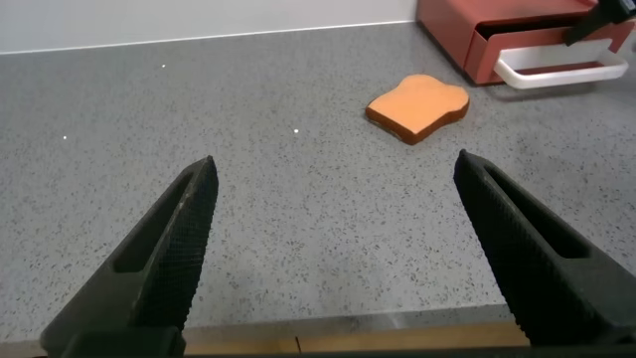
In the real scene, point 503,180 and point 186,33 are separated by 0.67 m, point to point.
Depth-wise, of point 280,298 and point 503,180, the nearer is point 503,180.
Point 186,33 lies at roughly 0.63 m from the camera.
Ranking point 27,154 and point 528,166 by depth, the farther comes out as point 27,154.
